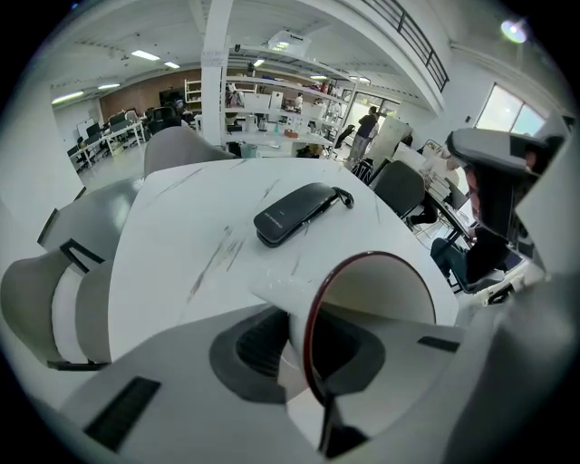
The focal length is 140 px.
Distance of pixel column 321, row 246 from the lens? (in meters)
0.244
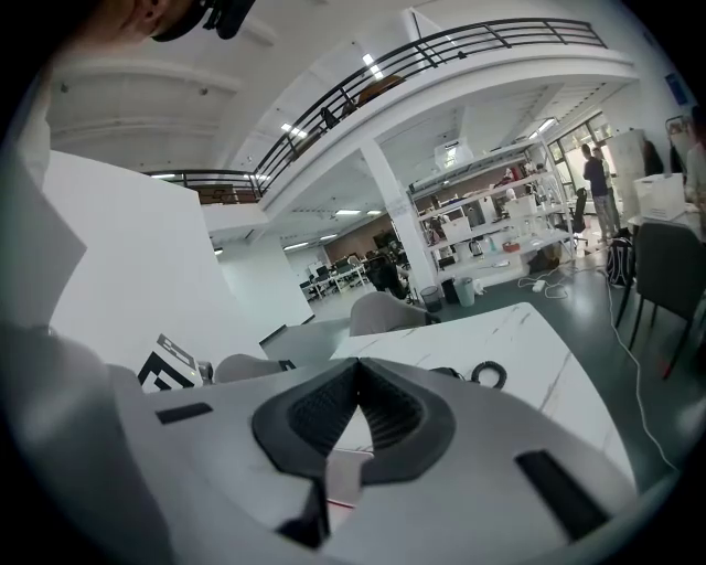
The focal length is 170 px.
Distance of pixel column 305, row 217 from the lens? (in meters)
3.975
